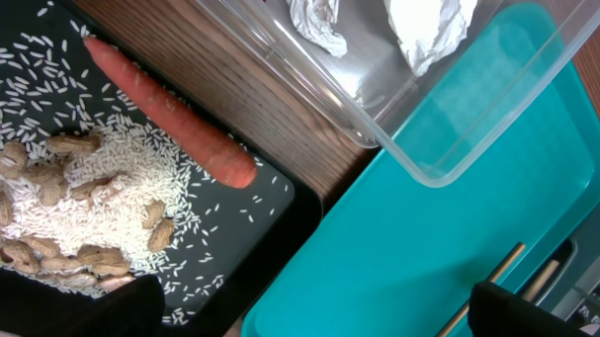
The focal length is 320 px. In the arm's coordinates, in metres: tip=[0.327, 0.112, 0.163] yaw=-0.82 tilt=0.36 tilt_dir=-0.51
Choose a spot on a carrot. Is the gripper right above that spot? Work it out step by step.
Carrot: pixel (205, 142)
Where the gripper would land: (246, 160)
Gap right in the image: about -0.025 m
Gap up in the image: about 0.014 m
Image right, in the arm's axes = (cos(yaw), sin(yaw)) = (cos(-0.82), sin(-0.82)) = (0.682, -0.731)
Image up, in the arm's axes = (-sin(yaw), cos(yaw)) = (0.731, 0.682)
Move = gap right * image right + gap up * image up = -0.025 * (0.682, -0.731) + 0.014 * (0.731, 0.682) = (-0.007, 0.028) m
Target = tip + move = (0.327, 0.112) + (-0.007, 0.028) = (0.320, 0.140) m
Length of the move = sqrt((-0.007)^2 + 0.028^2) = 0.029 m
Lined up (within 0.02 m)? 0.029 >= 0.02, so no
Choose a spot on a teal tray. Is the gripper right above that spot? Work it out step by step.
Teal tray: pixel (366, 294)
Where the gripper would land: (246, 160)
Gap right in the image: about 0.119 m
Gap up in the image: about -0.167 m
Image right, in the arm's axes = (cos(yaw), sin(yaw)) = (cos(-0.82), sin(-0.82)) = (0.682, -0.731)
Image up, in the arm's axes = (-sin(yaw), cos(yaw)) = (0.731, 0.682)
Move = gap right * image right + gap up * image up = 0.119 * (0.682, -0.731) + (-0.167) * (0.731, 0.682) = (-0.041, -0.201) m
Target = tip + move = (0.327, 0.112) + (-0.041, -0.201) = (0.286, -0.089) m
Length of the move = sqrt((-0.041)^2 + (-0.201)^2) = 0.205 m
Lined up (within 0.02 m)? 0.205 >= 0.02, so no
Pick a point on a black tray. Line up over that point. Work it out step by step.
Black tray: pixel (41, 304)
Where the gripper would land: (246, 160)
Gap right in the image: about -0.149 m
Gap up in the image: about -0.101 m
Image right, in the arm's axes = (cos(yaw), sin(yaw)) = (cos(-0.82), sin(-0.82)) = (0.682, -0.731)
Image up, in the arm's axes = (-sin(yaw), cos(yaw)) = (0.731, 0.682)
Move = gap right * image right + gap up * image up = -0.149 * (0.682, -0.731) + (-0.101) * (0.731, 0.682) = (-0.175, 0.040) m
Target = tip + move = (0.327, 0.112) + (-0.175, 0.040) = (0.152, 0.152) m
Length of the move = sqrt((-0.175)^2 + 0.040^2) = 0.180 m
Lined up before the move (within 0.02 m)? 0.180 >= 0.02, so no
